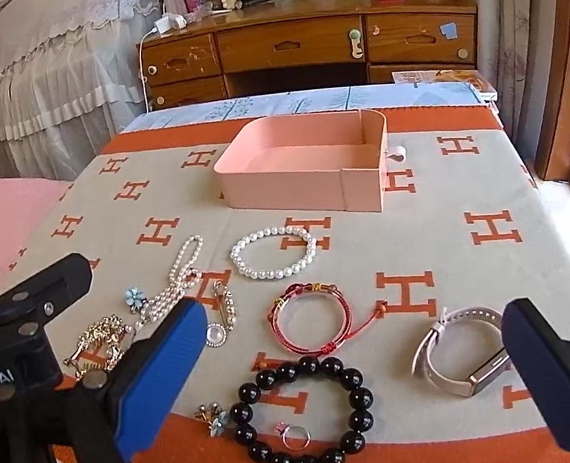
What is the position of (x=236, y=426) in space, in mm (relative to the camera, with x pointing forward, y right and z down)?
(213, -36, 125)

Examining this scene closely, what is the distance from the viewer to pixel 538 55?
2.385 ft

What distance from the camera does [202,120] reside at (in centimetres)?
61.2

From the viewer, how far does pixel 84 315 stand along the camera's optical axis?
0.326 meters

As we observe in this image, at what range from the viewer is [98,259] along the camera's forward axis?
0.387 metres

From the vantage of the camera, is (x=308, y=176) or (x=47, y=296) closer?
(x=47, y=296)

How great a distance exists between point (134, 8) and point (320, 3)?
76.4 cm

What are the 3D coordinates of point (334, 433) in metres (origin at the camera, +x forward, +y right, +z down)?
(0.205, 0.025, 0.128)

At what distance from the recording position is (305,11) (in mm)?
978

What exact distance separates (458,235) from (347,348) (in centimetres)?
14.4

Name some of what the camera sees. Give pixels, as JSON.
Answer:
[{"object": "black bead bracelet", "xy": [301, 412]}]

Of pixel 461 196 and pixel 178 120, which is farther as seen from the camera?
pixel 178 120

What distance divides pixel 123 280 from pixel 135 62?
125.5cm

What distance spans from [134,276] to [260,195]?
157mm

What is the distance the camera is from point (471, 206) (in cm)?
32.1

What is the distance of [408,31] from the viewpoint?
0.908 metres

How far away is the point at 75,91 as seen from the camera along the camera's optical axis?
126.1 centimetres

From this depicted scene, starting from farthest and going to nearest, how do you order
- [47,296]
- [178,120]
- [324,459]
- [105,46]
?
1. [105,46]
2. [178,120]
3. [324,459]
4. [47,296]
